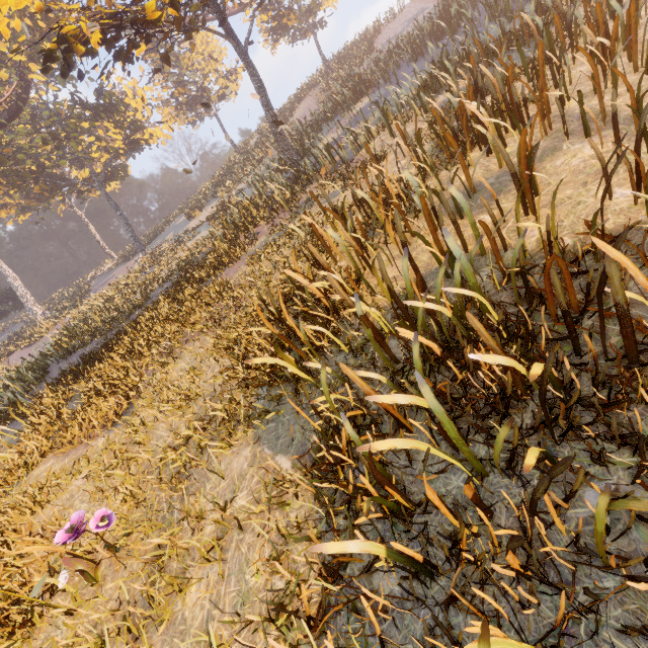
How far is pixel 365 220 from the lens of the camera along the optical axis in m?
6.91

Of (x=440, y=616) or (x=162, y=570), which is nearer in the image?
(x=440, y=616)

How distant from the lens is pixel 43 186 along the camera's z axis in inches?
1095

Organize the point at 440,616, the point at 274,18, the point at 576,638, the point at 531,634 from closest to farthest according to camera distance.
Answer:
1. the point at 576,638
2. the point at 531,634
3. the point at 440,616
4. the point at 274,18

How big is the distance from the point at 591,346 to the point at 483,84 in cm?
908

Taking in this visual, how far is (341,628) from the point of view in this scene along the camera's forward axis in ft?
7.67

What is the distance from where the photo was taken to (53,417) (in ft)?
28.2

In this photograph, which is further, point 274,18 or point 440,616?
point 274,18

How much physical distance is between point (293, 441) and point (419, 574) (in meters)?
1.99

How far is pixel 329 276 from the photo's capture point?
3.47m

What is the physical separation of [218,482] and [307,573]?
1960 millimetres

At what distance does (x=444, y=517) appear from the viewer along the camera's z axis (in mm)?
2393

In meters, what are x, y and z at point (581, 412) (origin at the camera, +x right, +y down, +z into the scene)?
(1.82, 0.63, 2.29)

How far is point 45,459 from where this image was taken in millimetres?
7352

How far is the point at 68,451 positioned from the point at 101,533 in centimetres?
375

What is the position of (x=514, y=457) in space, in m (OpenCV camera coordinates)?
(1.38, 0.96, 2.34)

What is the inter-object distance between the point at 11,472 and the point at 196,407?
5.34m

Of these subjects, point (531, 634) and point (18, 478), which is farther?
point (18, 478)

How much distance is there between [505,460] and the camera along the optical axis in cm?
239

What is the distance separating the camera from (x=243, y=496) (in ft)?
12.6

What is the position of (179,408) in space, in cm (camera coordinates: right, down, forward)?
(-280, 164, 628)

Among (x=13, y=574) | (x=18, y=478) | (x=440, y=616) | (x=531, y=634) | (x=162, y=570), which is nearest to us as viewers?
(x=531, y=634)

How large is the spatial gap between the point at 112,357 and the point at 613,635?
11.8 meters
